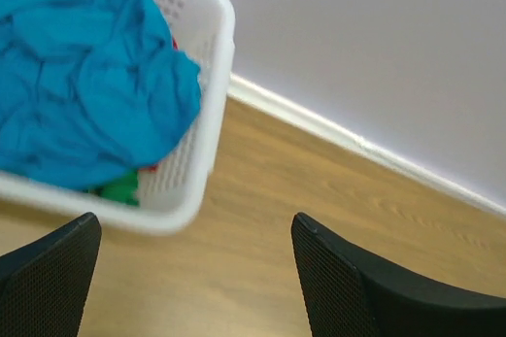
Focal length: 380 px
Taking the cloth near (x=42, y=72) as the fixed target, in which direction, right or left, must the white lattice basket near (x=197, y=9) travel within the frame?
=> left
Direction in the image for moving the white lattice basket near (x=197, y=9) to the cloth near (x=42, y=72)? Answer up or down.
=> down
